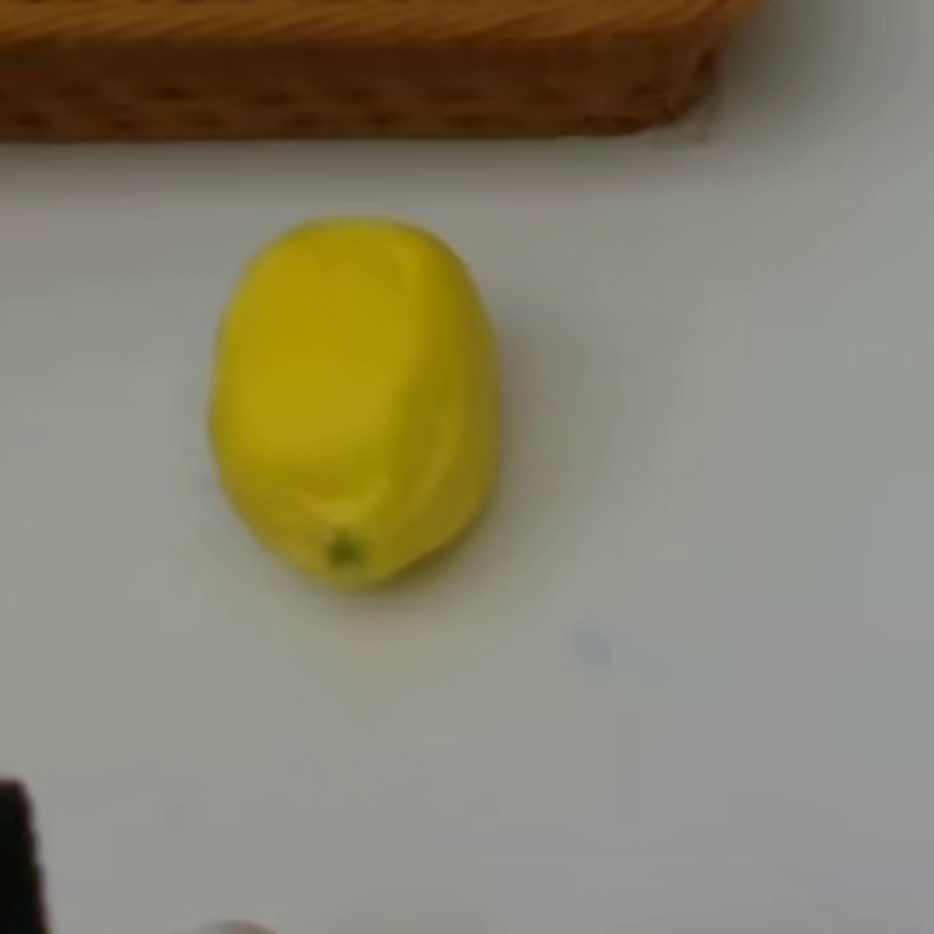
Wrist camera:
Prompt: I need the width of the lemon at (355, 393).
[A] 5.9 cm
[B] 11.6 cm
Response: [A]

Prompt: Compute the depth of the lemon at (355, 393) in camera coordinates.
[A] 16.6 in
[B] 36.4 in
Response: [A]

